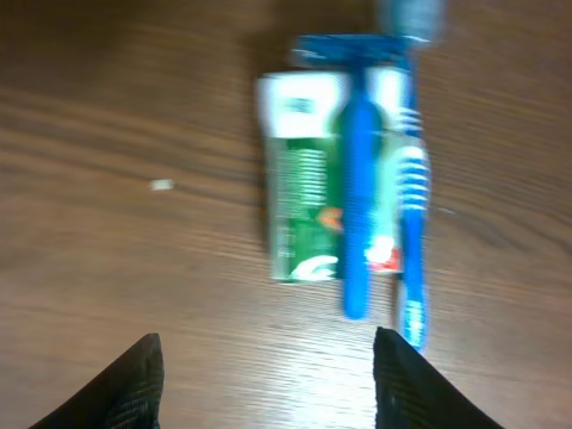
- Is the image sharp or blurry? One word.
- Blurry
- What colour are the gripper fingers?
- The gripper fingers are black.
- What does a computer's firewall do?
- It monitors network traffic and blocks connections that aren't allowed.
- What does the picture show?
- A blurry view of a wooden surface with a green-and-white packet, a blue razor-like item and another slim blue item on it, with two black gripper fingers at the bottom edge.
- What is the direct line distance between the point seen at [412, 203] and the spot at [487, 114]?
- 5.9 cm
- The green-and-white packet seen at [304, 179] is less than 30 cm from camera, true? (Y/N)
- Y
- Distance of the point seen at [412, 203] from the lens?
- 18.4 cm
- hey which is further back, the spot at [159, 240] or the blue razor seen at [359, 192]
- the spot at [159, 240]
